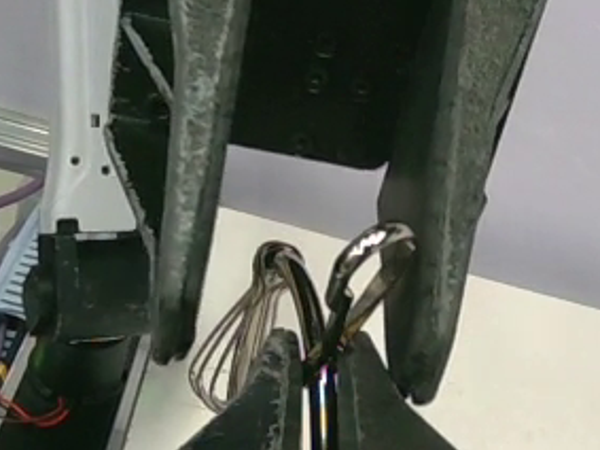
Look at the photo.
distance from camera to the point at column 579, row 20, in millimetres? Tell me briefly. About 732 mm from the camera.
Depth estimate for the point at column 452, row 279, please. In millimetres, please. Tell me briefly. 114 mm.
depth from camera for the point at column 304, row 223
In millimetres, please. Tell me briefly. Somewhere near 877 mm.
For the point at column 425, row 166 and the point at column 285, row 45, whose distance to the camera is larger? Tell me briefly. The point at column 285, row 45, by depth.
Which is closest to the camera between the point at column 160, row 330 and the point at column 537, row 151? Tell me briefly. The point at column 160, row 330 is closest.
Report the point-to-point distance between the point at column 160, row 330 and the point at column 579, row 20. In millimetres, please. Tell me briefly. 703 mm
